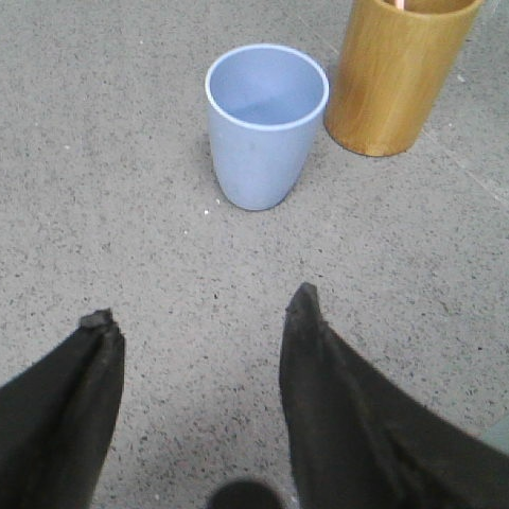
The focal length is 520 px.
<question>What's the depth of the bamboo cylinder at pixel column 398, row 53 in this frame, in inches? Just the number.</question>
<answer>13.7</answer>
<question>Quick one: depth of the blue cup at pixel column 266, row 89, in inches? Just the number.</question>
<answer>14.5</answer>
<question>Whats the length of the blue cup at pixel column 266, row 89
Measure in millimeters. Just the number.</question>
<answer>114</answer>
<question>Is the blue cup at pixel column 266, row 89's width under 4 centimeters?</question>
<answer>no</answer>
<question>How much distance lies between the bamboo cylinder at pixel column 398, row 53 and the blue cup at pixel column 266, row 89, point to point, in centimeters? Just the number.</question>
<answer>8.9</answer>
